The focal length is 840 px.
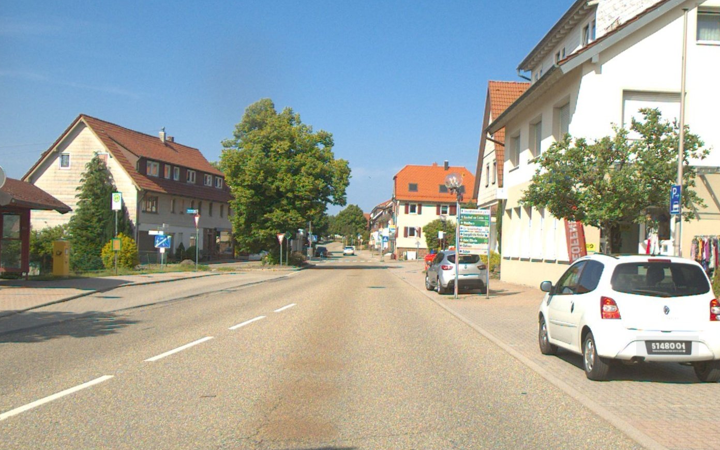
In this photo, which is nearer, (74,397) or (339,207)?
(74,397)

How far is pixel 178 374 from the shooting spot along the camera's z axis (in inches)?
409

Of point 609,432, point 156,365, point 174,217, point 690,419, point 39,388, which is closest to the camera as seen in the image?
point 609,432

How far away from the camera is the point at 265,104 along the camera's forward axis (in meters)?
64.9

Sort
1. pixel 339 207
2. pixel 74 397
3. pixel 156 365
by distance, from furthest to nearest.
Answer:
pixel 339 207, pixel 156 365, pixel 74 397

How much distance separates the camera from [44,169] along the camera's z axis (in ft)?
220

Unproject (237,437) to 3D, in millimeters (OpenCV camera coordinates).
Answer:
(-1030, 1707, 7037)

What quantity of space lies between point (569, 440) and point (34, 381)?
635 centimetres

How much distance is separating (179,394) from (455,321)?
993 cm

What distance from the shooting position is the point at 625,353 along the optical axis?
376 inches

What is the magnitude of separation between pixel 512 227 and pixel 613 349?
2597cm

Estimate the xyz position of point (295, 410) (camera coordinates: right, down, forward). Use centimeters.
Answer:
(-64, 175, 826)

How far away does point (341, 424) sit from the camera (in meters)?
7.56

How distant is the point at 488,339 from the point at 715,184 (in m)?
13.9

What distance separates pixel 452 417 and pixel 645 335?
118 inches

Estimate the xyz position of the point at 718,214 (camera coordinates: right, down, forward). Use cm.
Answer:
(1056, -31, 2431)

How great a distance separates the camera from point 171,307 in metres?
23.1

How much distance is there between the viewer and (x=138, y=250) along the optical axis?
59148 mm

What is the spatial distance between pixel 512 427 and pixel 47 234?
205 feet

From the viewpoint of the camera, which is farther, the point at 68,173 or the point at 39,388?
the point at 68,173

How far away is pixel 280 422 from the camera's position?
7.62m

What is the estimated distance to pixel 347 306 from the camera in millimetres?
23197

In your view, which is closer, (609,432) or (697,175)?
(609,432)
